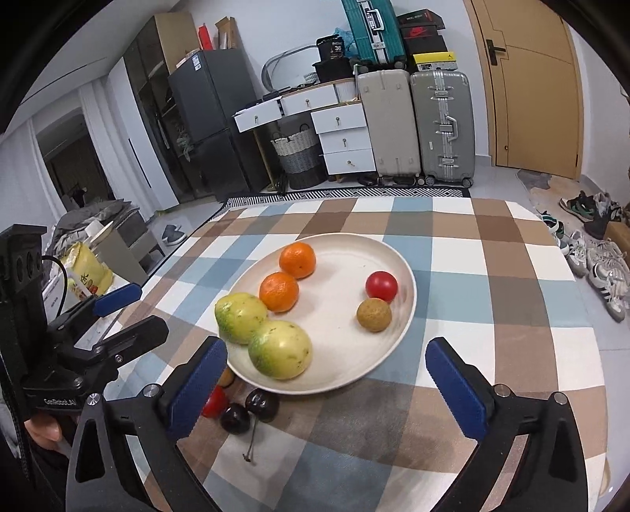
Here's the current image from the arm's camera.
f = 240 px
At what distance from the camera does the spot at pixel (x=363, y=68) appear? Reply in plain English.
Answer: The spot at pixel (x=363, y=68) sits 1.034 m from the camera.
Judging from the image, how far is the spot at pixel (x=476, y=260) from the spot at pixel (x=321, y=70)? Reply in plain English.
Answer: Measured in 3D, the distance from the spot at pixel (x=476, y=260) to the spot at pixel (x=321, y=70) is 1.545 m.
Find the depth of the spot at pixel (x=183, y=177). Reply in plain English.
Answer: The camera depth at the spot at pixel (x=183, y=177) is 2.175 m.
